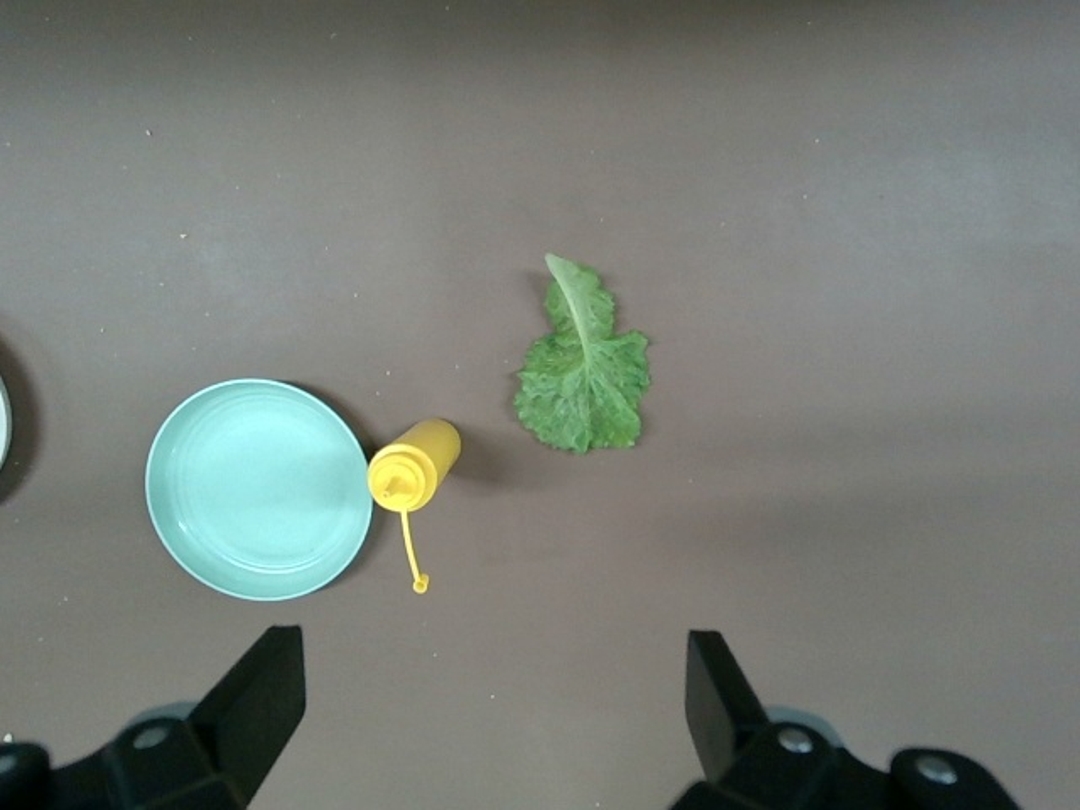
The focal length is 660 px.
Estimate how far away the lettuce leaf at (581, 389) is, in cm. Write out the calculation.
Real size ≈ 14.2 cm
Opposite edges: (568, 449), (606, 288)
Size in pixels = √((606 − 568)² + (449 − 288)²) = 165 px
Distance from the camera = focal length × real size ÷ size in pixels = 660 × 14.2 ÷ 165 = 56.8 cm
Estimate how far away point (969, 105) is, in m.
0.538
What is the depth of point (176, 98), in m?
0.543
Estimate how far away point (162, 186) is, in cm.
55.3
